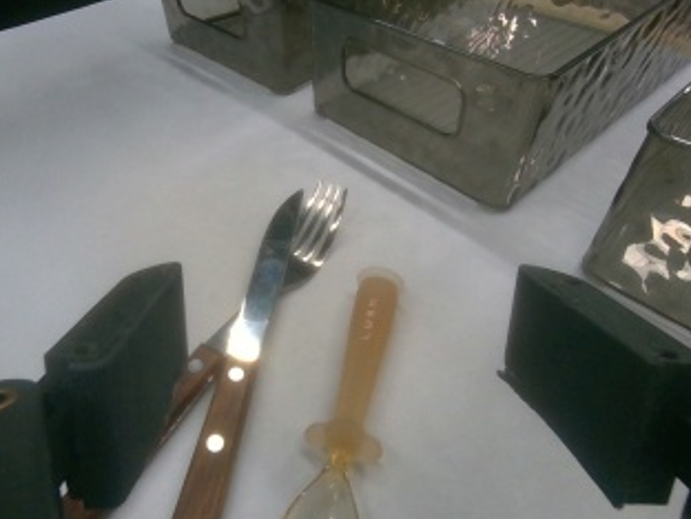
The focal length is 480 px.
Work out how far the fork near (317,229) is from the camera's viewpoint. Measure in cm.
24.7cm
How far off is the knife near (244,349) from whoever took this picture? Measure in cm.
19.5cm
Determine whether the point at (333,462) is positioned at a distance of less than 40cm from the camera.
yes
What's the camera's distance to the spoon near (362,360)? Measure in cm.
18.7cm
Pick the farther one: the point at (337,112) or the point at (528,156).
the point at (337,112)
